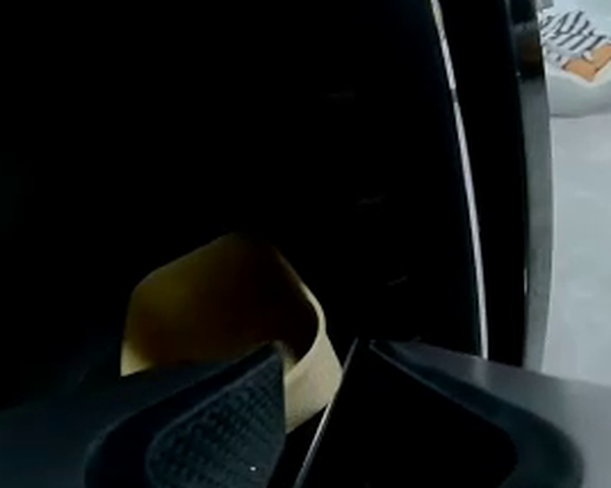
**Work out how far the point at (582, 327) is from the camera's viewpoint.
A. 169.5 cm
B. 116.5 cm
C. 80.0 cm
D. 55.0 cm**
D.

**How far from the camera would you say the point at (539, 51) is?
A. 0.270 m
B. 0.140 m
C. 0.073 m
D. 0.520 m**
B.

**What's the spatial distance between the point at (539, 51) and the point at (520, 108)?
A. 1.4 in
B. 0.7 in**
A.

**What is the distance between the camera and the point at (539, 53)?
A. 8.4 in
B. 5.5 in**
B.

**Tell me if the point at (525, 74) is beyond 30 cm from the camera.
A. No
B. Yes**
A.

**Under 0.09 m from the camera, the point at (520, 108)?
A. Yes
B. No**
B.

